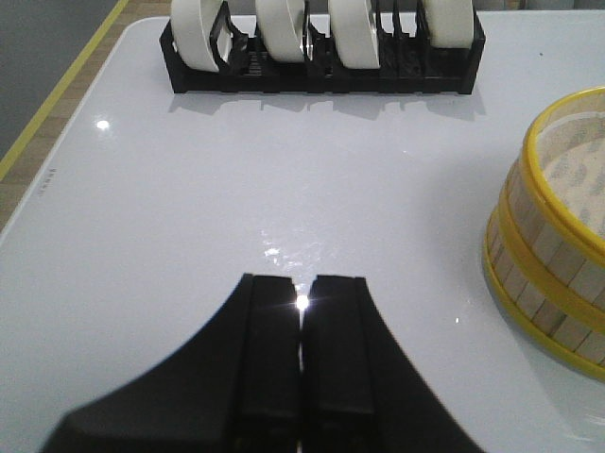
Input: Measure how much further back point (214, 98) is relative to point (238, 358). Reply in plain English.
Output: 55.1 centimetres more distance.
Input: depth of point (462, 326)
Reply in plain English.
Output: I'd estimate 39.7 centimetres.
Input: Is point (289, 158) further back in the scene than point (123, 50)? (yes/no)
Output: No
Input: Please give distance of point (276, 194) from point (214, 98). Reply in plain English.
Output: 20.5 centimetres
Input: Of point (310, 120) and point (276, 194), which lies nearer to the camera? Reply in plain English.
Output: Point (276, 194) sits closer.
